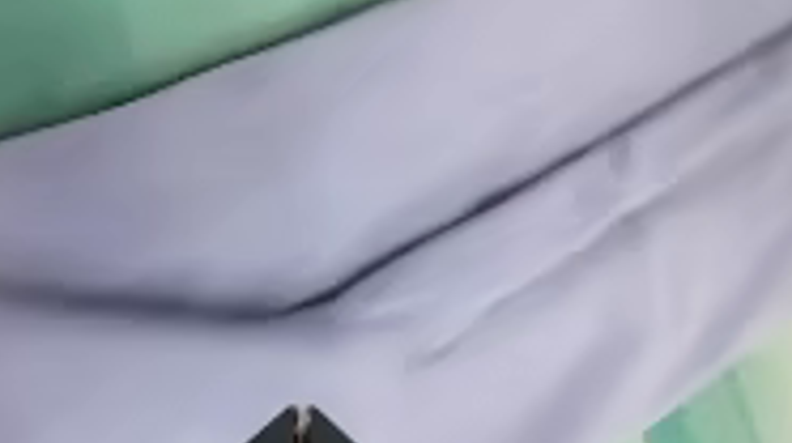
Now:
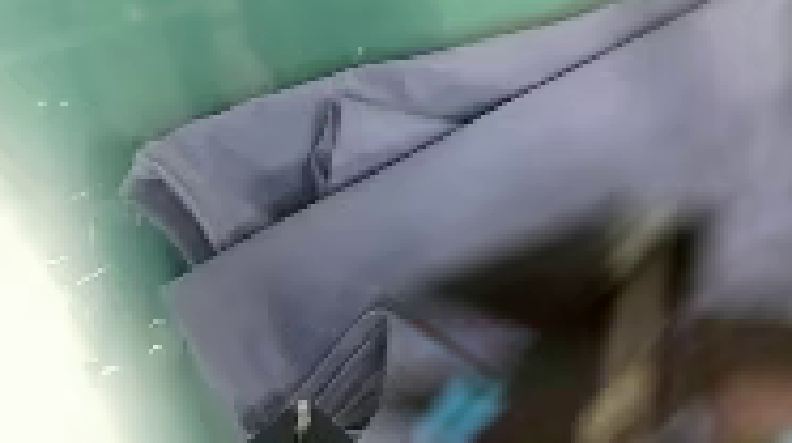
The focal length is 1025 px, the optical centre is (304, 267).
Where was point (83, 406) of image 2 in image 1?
out of view
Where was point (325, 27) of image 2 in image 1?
[0, 65]
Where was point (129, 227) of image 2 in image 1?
out of view
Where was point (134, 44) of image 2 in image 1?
out of view
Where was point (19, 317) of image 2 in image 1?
out of view
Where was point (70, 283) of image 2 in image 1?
out of view
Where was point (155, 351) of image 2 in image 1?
out of view
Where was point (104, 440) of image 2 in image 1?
out of view
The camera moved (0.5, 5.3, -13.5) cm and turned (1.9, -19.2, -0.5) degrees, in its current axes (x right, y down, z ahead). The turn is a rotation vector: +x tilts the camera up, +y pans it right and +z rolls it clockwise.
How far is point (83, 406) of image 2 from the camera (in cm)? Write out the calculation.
Same point in image 1: out of view, so can't triangulate
Depth by eye ≈ 41.7 cm
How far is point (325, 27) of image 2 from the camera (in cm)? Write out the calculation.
Same point in image 1: (0, 65)
Lens distortion: small
With the camera's turn undone = (0, 65) rotated by (-1.9, 19.2, 0.5) degrees = (354, 107)
Parallax in y = 107 - 27 = 80 px
Pixels from centre = 107 - 267 = -160 px
Depth = (focal length · move down - pixels from centre · move ahead) / parallax = (1025 · 5.3 - (-160) · (-13.5)) / 80 = (5432.5 - 2160) / 80 = 3272.5 / 80 = 40.9 cm
